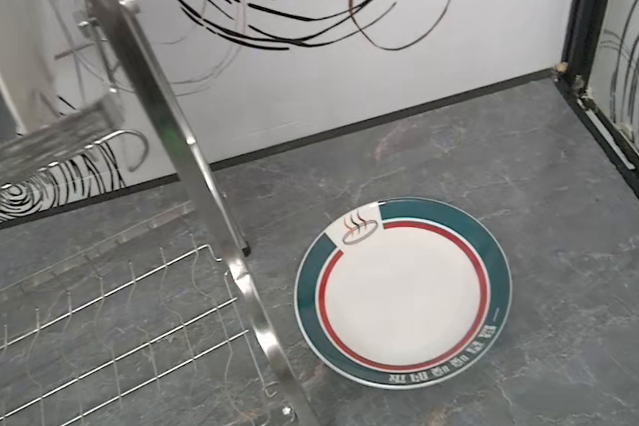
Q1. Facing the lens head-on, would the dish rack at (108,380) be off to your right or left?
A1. Right

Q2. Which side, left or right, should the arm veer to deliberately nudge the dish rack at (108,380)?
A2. Left

